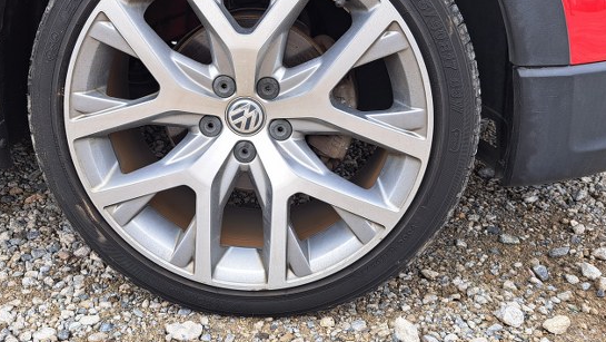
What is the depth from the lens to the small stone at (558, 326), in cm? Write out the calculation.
Edge pixels: (542, 324), (570, 324)
Actual size parallel to the image plane: about 3.9 cm
Apparent size = 570 - 542 = 28 px
Focal length: about 620 px
Depth = focal length * actual size / apparent size = 620 * 3.9 / 28 = 86.4 cm
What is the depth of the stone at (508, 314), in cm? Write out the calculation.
Edge pixels: (496, 314), (524, 314)
Actual size parallel to the image plane: about 4.0 cm
Apparent size = 524 - 496 = 28 px
Depth = focal length * actual size / apparent size = 620 * 4.0 / 28 = 88.6 cm
